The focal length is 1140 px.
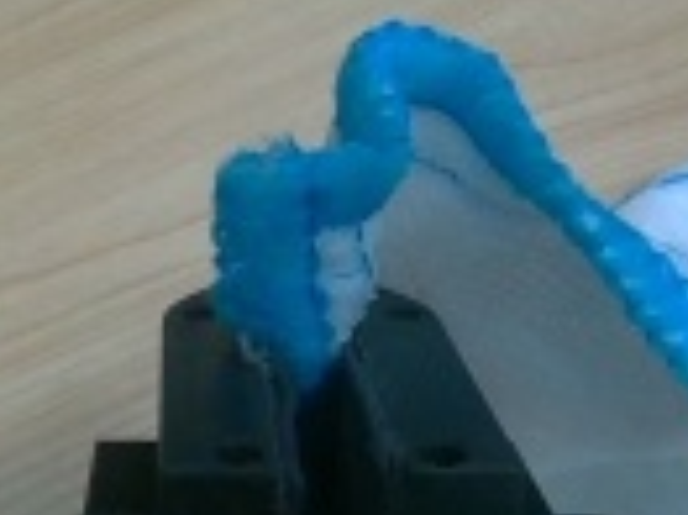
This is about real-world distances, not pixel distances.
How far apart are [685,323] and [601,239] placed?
0.037 feet

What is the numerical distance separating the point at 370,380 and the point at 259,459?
1.4 cm

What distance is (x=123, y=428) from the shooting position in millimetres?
166

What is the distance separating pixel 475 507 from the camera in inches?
3.08

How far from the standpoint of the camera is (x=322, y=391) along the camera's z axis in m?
0.099

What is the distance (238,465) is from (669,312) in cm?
5.1

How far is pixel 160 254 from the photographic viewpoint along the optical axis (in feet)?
0.613

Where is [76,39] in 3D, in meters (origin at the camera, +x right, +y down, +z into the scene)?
(-0.051, -0.041, 0.213)

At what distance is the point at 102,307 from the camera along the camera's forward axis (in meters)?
0.179

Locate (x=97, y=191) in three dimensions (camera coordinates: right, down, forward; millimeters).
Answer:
(-43, -11, 192)

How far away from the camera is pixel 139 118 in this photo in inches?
8.04

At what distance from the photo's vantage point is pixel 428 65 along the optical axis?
0.400 feet

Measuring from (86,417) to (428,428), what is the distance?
0.094 m

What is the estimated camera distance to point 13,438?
0.531ft

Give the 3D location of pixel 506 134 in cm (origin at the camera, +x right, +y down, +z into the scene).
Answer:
(1.6, -1.2, 12.1)

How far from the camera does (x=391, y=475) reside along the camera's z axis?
79 mm

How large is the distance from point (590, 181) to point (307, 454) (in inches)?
4.98
